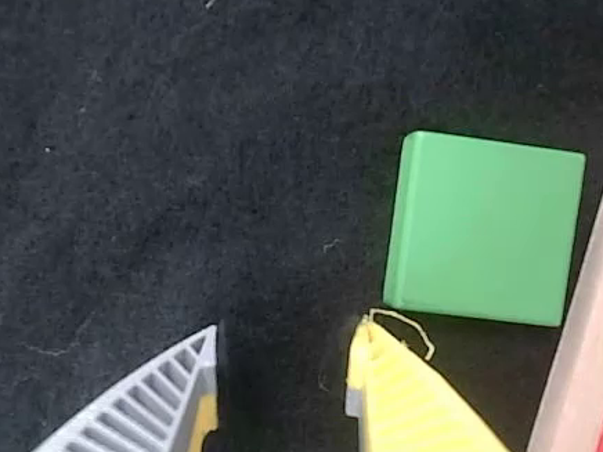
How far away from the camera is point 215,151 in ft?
0.416

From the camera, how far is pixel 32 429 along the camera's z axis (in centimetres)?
12.3

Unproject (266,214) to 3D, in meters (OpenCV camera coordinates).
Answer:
(-0.007, -0.002, 0.128)

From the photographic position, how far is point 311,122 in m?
0.129

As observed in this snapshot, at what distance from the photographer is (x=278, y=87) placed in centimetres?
12.8

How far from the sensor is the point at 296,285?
5.08 inches

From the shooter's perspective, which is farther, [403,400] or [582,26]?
[582,26]

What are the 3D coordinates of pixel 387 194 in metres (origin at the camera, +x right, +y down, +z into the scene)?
(0.018, -0.006, 0.131)

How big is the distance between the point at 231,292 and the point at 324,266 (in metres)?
0.020

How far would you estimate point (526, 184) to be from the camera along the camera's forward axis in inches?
4.96

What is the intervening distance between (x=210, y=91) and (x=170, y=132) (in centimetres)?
1.1

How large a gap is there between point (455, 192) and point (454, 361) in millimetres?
36

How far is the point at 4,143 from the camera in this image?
0.122 metres

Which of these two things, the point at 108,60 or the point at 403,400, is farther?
the point at 108,60

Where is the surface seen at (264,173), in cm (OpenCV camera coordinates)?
(-0.7, -1.1, 12.8)

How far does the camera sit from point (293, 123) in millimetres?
129

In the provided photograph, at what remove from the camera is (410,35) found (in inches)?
5.16

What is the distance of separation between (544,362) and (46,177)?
0.359ft

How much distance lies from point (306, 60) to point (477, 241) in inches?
1.95

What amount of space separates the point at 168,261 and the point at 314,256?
30 millimetres
